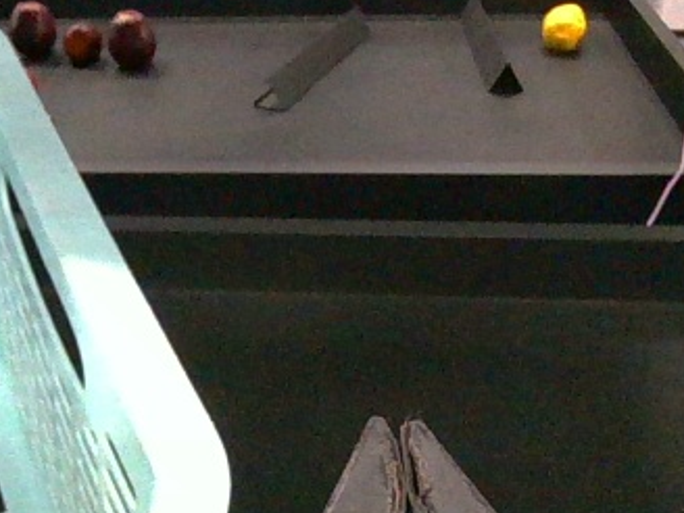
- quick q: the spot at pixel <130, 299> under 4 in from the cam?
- no
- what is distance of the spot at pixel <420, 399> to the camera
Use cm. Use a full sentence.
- The spot at pixel <420, 399> appears at a camera distance of 69.0 cm.
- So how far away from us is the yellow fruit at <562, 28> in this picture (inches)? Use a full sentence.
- The camera is separated from the yellow fruit at <562, 28> by 50.5 in.
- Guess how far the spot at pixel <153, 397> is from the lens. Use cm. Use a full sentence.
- The camera sees the spot at pixel <153, 397> at a depth of 20.5 cm.
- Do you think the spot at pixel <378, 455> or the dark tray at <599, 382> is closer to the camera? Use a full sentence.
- Of the spot at pixel <378, 455> and the dark tray at <599, 382>, the lower depth value goes to the spot at pixel <378, 455>.
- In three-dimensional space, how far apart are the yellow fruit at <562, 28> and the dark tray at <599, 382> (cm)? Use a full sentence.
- In the real scene, the yellow fruit at <562, 28> and the dark tray at <599, 382> are separated by 74.7 cm, point to point.
